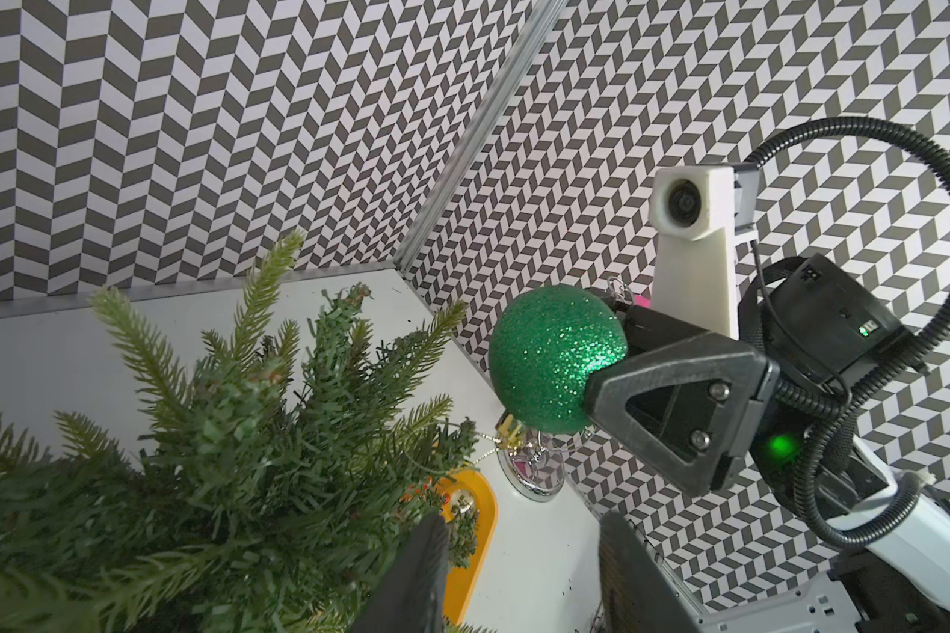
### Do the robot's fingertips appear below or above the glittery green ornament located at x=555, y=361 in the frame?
below

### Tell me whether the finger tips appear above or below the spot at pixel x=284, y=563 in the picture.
above

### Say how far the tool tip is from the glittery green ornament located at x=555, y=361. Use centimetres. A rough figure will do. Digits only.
6

